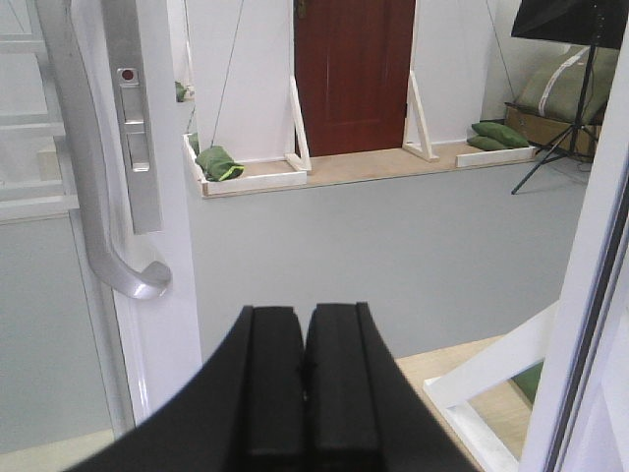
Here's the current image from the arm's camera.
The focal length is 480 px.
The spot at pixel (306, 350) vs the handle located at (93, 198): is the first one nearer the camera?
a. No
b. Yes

b. Yes

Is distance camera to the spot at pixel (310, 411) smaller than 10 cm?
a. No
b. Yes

b. Yes

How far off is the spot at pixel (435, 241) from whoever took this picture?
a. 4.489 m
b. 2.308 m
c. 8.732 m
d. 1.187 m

b. 2.308 m

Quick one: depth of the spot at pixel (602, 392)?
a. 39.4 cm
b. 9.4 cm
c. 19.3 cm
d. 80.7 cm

d. 80.7 cm

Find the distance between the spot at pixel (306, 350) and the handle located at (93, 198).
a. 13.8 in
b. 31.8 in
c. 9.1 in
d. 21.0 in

a. 13.8 in

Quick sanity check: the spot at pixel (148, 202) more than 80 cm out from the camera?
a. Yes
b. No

b. No

